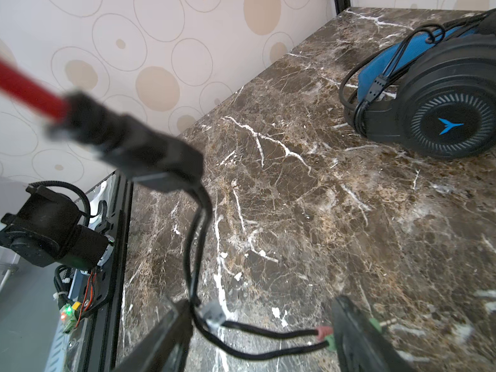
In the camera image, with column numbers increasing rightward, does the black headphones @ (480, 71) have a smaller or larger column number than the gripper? larger
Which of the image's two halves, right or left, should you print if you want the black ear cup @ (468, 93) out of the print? left
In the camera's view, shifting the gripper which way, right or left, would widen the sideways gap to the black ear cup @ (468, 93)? left
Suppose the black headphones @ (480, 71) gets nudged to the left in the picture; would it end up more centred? yes
